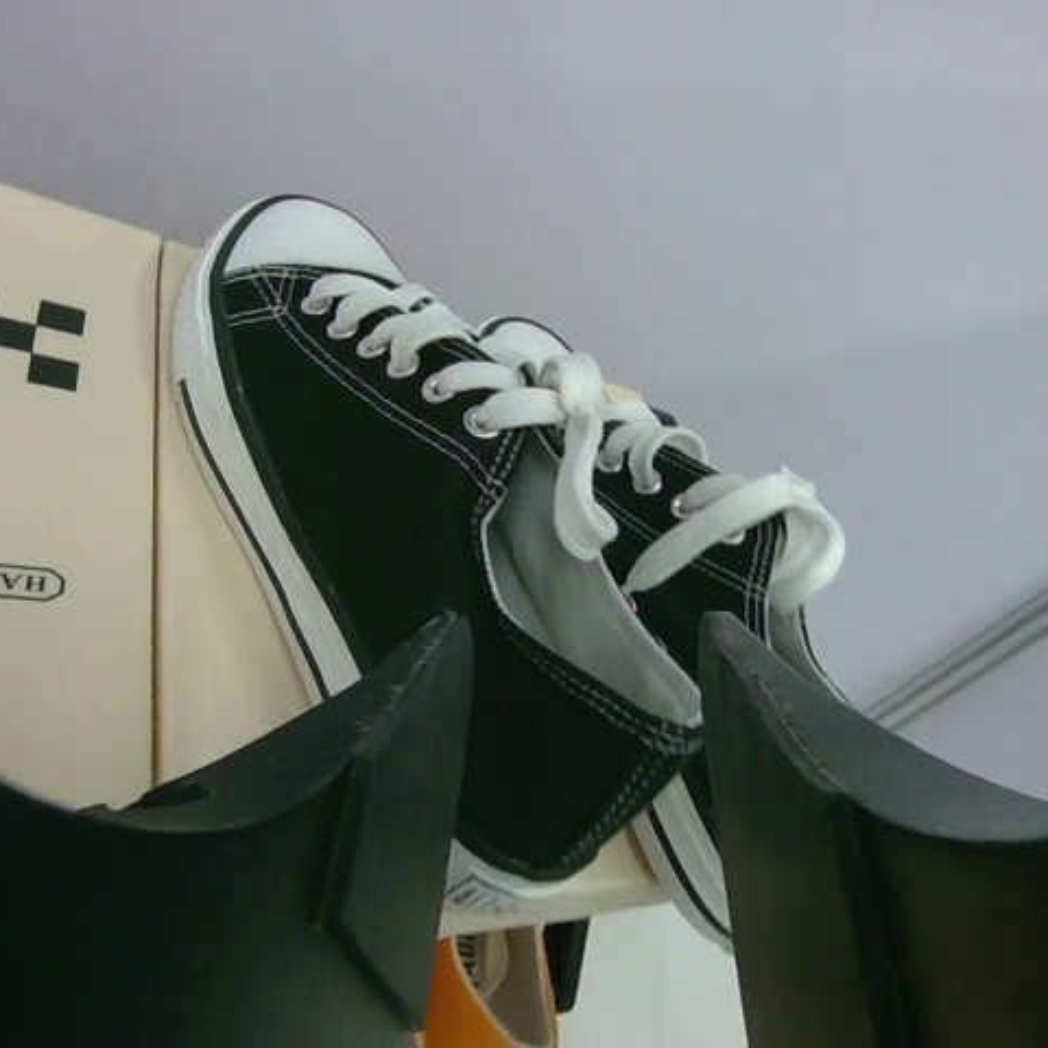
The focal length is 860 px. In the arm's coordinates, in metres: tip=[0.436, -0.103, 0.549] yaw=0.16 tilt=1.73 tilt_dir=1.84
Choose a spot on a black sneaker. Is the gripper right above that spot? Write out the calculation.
Black sneaker: at (383, 479)
Where the gripper would land: (351, 880)
Gap right in the image ~ -0.032 m (measured parallel to the ground, though from here the point appears right of the landing spot)
Gap up in the image ~ 0.076 m
Image right, in the arm's axes = (cos(yaw), sin(yaw)) = (cos(0.16), sin(0.16)) = (0.987, 0.159)
Image up, in the arm's axes = (-sin(yaw), cos(yaw)) = (-0.159, 0.987)
Move = gap right * image right + gap up * image up = -0.032 * (0.987, 0.159) + 0.076 * (-0.159, 0.987) = (-0.044, 0.070) m
Goal = tip + move = (0.436, -0.103) + (-0.044, 0.070) = (0.392, -0.033) m
Length of the move = sqrt((-0.044)**2 + 0.070**2) = 0.083 m
Lined up (within 0.02 m)? 0.083 >= 0.02, so no
